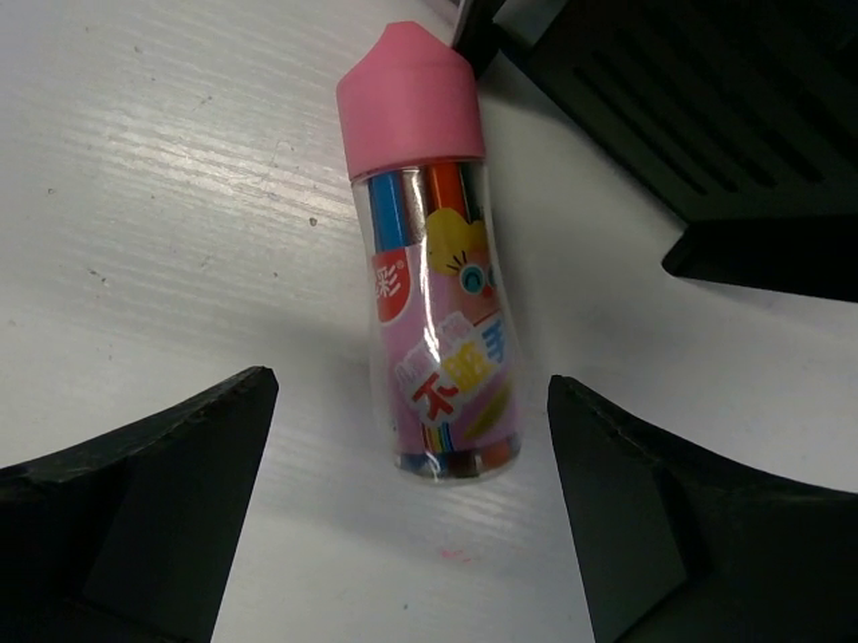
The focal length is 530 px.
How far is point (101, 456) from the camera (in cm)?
8.5
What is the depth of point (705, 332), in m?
0.199
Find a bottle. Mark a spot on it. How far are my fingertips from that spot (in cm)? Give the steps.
Where the fingertips would meet: pixel (407, 385), depth ≈ 14.9 cm
Bottle: pixel (443, 355), depth ≈ 14.9 cm
Forward = object depth - fingertip depth = 14.9 - 14.9 = 0.0 cm
Right of the fingertips ≈ 1.0 cm
Down from the fingertips ≈ -0.8 cm
Distance = sqrt(forward^2 + right^2 + down^2) = sqrt(0.0^2 + 1.0^2 + (-0.8)^2) = 1.3 cm
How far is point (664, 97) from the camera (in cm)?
12.0
